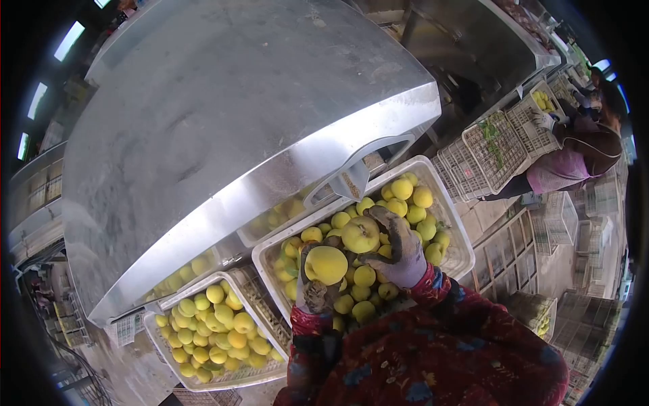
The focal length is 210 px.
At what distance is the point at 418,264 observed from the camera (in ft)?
0.966

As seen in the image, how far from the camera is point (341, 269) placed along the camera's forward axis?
30.6 centimetres

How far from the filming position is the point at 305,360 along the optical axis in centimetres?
31.4

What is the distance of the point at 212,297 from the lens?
546 millimetres

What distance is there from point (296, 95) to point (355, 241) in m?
0.221

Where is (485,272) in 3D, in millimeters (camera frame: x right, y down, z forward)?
(1391, 532, 1367)

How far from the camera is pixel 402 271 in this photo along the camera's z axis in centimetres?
29.2

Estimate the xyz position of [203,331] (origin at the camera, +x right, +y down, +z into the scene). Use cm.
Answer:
(-44.2, 43.0, 55.6)

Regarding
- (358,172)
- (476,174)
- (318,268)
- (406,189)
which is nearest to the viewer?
(318,268)

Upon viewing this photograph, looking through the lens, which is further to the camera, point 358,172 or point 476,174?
point 476,174

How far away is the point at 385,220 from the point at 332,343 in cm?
23.4

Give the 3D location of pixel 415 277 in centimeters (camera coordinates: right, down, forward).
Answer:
(14.1, 10.3, 29.6)

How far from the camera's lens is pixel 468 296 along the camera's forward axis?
0.957ft

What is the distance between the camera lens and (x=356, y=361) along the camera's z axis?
11.15 inches

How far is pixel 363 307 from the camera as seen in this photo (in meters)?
0.529

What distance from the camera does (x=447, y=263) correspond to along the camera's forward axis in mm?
586

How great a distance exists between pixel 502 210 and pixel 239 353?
6.557 feet

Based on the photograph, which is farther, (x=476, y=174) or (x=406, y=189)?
(x=476, y=174)

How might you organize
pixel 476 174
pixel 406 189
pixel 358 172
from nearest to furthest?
pixel 358 172 < pixel 406 189 < pixel 476 174

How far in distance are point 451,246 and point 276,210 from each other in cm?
54.2

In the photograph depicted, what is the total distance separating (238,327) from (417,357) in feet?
1.681

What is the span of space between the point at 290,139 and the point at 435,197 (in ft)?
1.682
